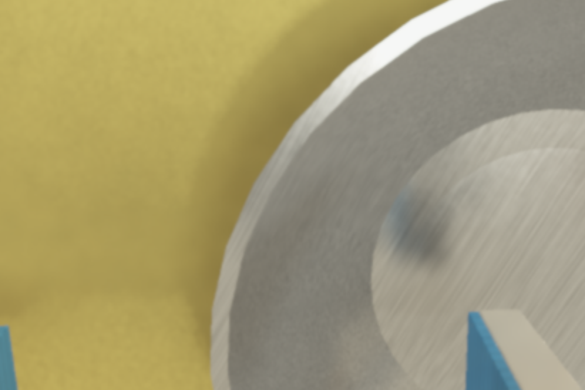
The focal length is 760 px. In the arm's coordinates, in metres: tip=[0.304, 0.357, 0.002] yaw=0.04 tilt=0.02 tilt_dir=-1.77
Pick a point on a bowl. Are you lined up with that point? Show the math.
Bowl: pixel (535, 198)
Going straight down, the gripper lands at: (242, 348)
Offset right in the picture ≈ 0.063 m
Offset up in the picture ≈ 0.020 m
Picture right, in the arm's axes = (cos(yaw), sin(yaw)) = (cos(0.04), sin(0.04)) = (0.999, 0.040)
Picture up, in the arm's axes = (-sin(yaw), cos(yaw)) = (-0.040, 0.999)
Move = offset right × picture right + offset up × picture up = 0.063 × (0.999, 0.040) + 0.020 × (-0.040, 0.999) = (0.062, 0.023) m
Goal = tip + move = (0.304, 0.357) + (0.062, 0.023) = (0.366, 0.380) m
Length of the move = √(0.062² + 0.023²) = 0.066 m
Lined up (within 0.02 m)? 0.066 ≥ 0.02, so no
